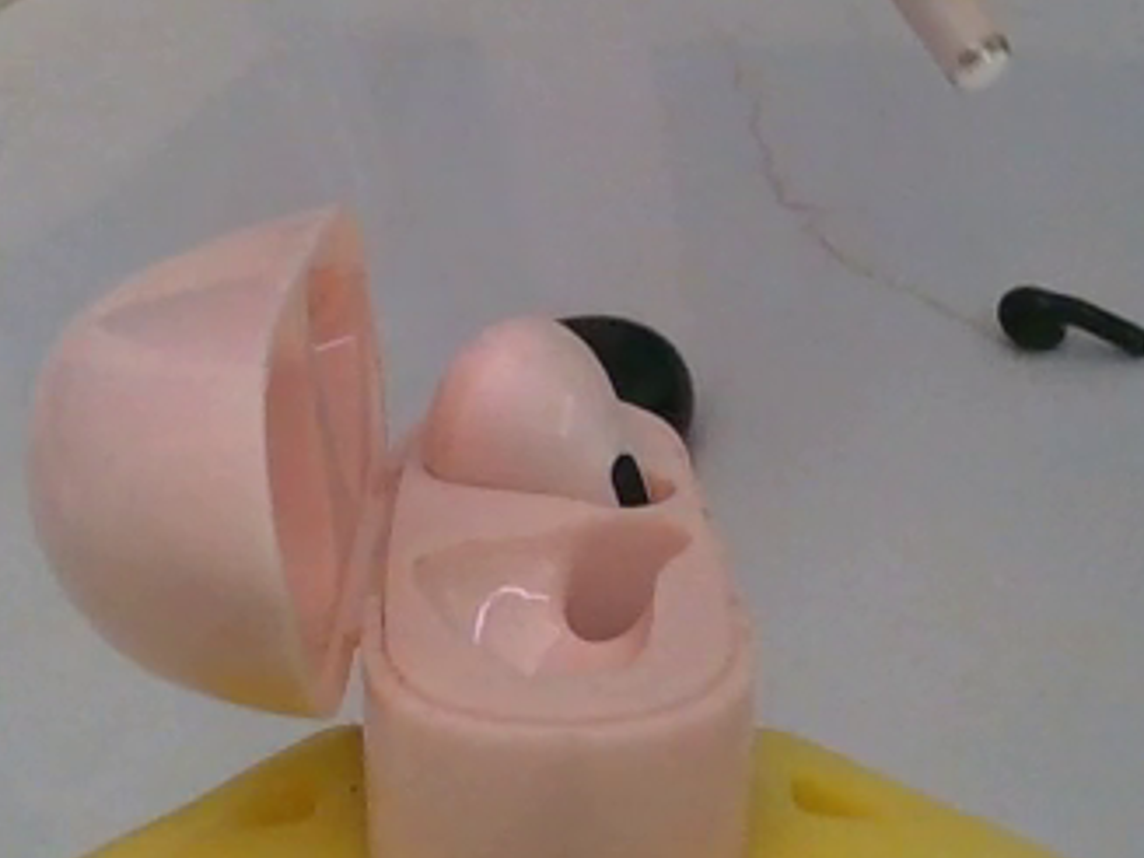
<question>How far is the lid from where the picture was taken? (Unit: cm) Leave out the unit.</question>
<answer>6.7</answer>
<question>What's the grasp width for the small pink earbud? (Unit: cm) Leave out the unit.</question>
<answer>1.2</answer>
